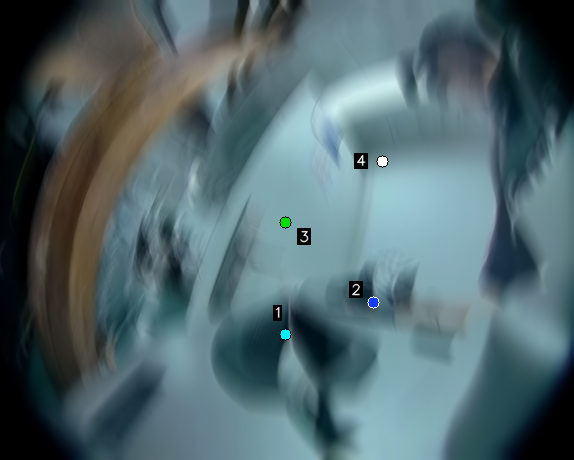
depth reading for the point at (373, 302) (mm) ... 156
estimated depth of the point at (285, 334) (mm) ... 95
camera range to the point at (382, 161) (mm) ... 1045
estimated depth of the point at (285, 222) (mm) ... 523
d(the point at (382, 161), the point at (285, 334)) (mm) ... 1485
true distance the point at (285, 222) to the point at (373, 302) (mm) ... 411
